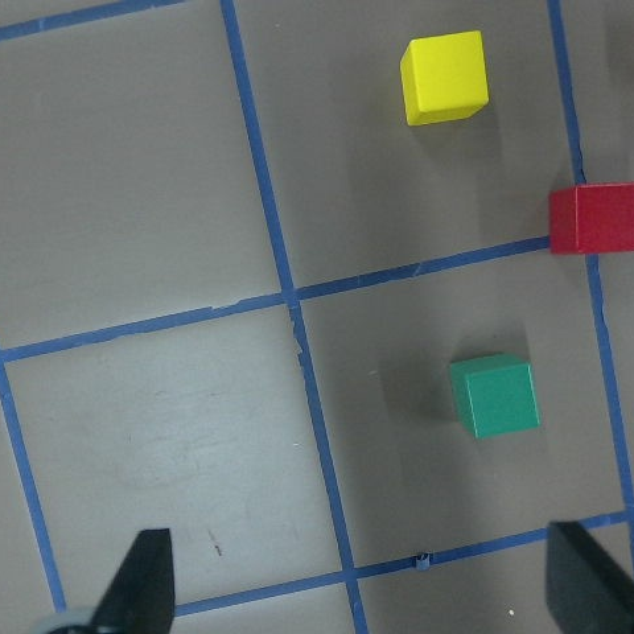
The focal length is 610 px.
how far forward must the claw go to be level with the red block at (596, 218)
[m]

0.290 m

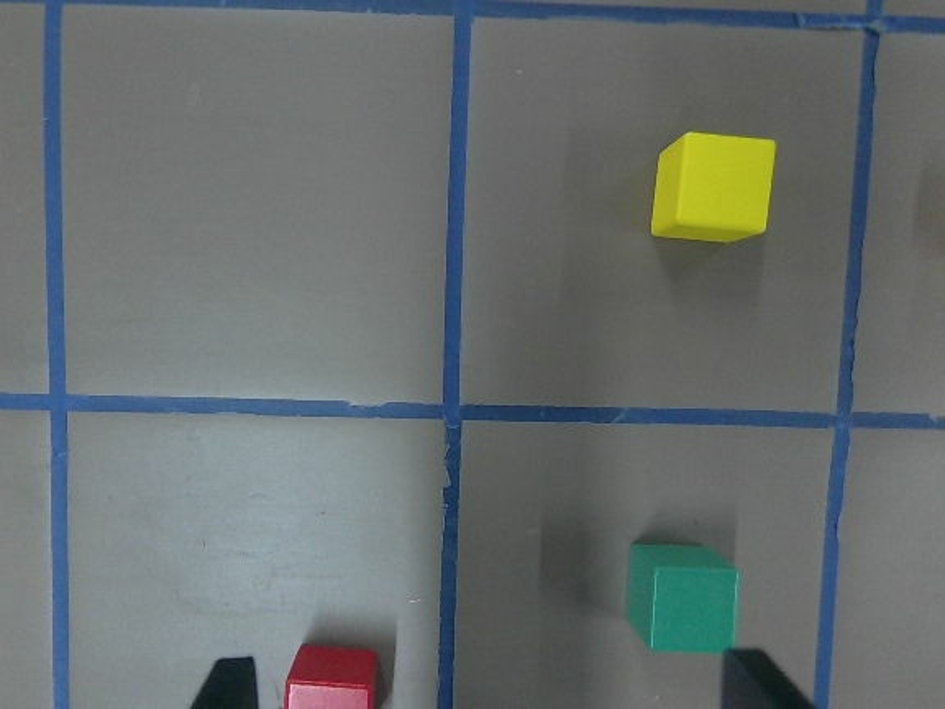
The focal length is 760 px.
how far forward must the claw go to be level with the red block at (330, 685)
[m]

0.266 m

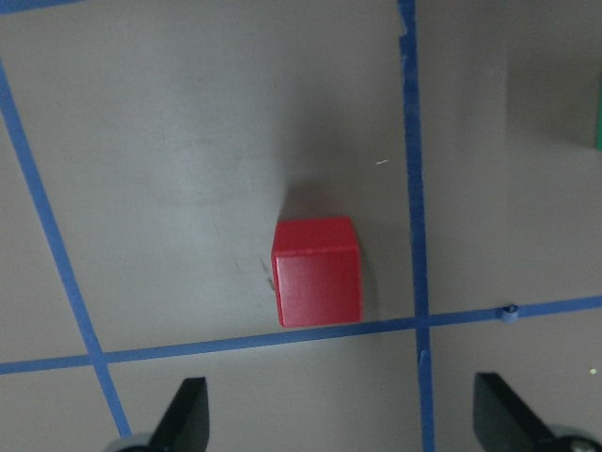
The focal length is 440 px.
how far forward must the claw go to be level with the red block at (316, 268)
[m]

0.090 m

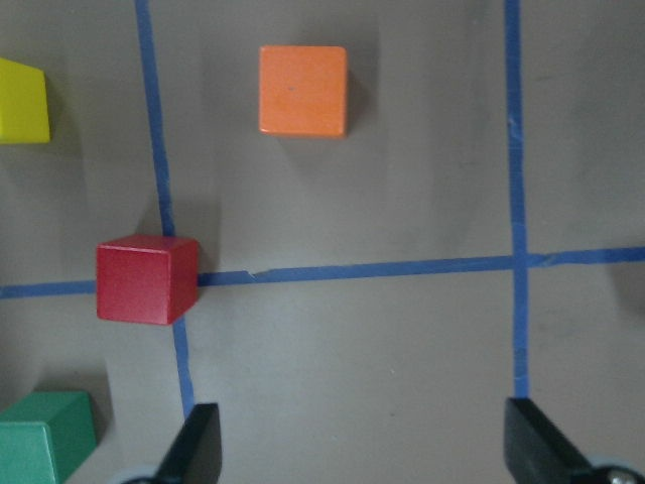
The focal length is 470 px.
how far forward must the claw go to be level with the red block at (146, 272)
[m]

0.135 m

